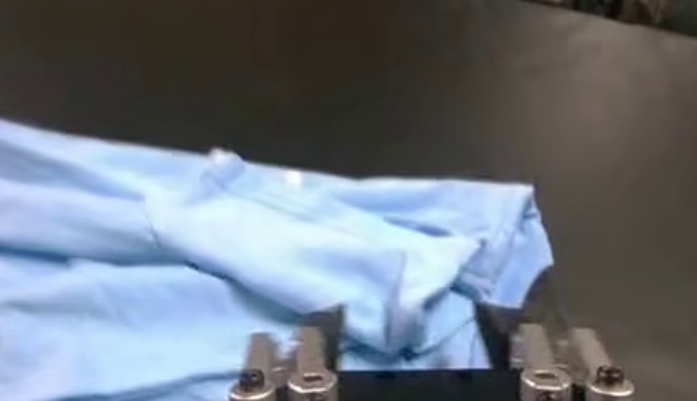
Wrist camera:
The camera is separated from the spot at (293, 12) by 0.546 m.
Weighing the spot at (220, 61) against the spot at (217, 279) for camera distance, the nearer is the spot at (217, 279).
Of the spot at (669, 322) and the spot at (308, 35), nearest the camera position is the spot at (669, 322).
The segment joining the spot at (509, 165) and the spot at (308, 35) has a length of 0.243 m.
